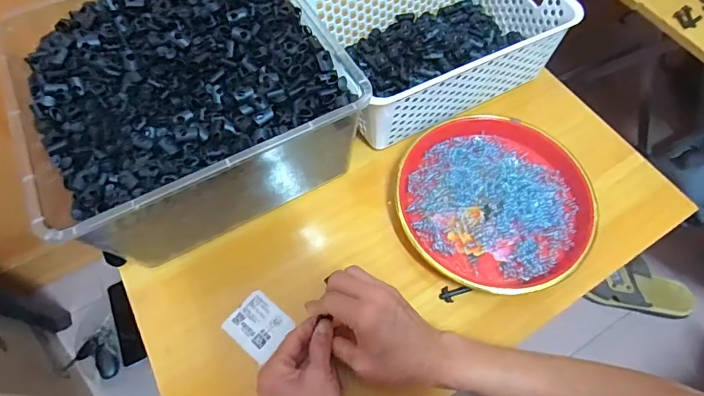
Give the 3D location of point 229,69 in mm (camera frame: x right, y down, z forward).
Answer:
(-128, -137, 473)

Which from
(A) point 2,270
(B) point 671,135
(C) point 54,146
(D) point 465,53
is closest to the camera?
(C) point 54,146

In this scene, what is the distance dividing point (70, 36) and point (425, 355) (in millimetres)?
452

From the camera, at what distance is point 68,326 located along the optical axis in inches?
38.85

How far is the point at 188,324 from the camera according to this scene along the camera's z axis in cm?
46.7

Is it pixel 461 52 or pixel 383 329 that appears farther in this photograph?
pixel 461 52

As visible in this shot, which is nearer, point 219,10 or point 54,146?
point 54,146

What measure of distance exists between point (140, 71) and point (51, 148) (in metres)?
0.106

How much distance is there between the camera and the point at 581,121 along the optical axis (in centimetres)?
56.6

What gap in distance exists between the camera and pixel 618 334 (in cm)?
92.5

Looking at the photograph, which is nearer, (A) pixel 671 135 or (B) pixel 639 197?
(B) pixel 639 197

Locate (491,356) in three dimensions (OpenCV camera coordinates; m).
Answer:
(0.121, 0.136, 0.383)

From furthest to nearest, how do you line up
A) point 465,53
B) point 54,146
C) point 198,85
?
point 465,53 → point 198,85 → point 54,146

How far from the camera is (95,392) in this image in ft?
2.883

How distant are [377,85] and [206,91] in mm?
215

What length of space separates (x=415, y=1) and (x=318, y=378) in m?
0.508

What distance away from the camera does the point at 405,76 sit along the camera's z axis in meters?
0.564

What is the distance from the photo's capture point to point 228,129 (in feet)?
1.455

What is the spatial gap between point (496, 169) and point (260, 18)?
1.044 feet

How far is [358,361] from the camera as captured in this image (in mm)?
390

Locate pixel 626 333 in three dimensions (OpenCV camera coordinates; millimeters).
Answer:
(583, 286, 915)

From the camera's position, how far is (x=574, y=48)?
0.995 meters

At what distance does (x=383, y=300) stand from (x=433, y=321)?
0.342 feet
